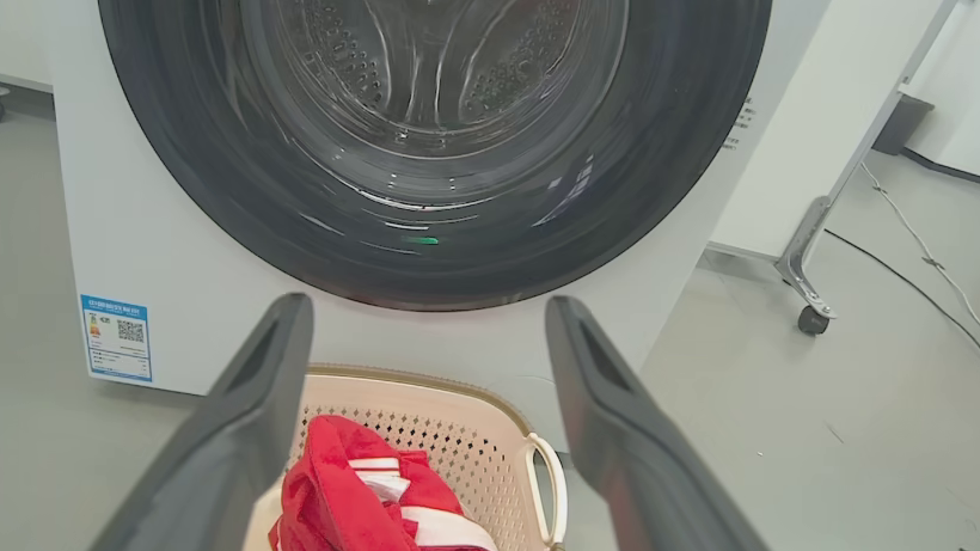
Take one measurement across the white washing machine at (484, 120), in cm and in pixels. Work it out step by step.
Actual size ≈ 59.8 cm
Edges: (57, 120), (766, 120)
Apparent size = 766 - 57 = 709 px
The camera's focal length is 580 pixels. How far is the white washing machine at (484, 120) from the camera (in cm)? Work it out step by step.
Distance = focal length * actual size / apparent size = 580 * 59.8 / 709 = 48.9 cm
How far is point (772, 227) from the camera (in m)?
1.233
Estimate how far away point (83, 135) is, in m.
0.493
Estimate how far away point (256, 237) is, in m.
0.503
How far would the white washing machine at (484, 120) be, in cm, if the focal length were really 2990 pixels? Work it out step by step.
Distance = focal length * actual size / apparent size = 2990 * 59.8 / 709 = 252.2 cm
